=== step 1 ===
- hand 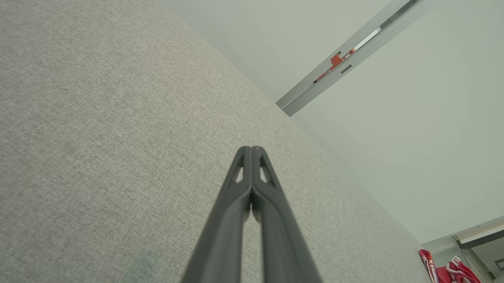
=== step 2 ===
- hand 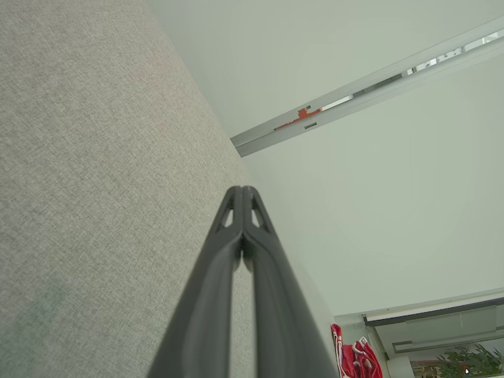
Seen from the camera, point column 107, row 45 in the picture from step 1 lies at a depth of 0.23 m.
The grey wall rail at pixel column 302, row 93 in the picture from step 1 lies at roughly 0.76 m from the camera.
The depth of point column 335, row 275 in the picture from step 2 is 1.10 m.
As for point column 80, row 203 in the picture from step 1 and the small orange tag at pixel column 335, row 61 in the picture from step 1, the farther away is the small orange tag at pixel column 335, row 61 in the picture from step 1.
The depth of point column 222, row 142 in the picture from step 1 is 0.26 m.
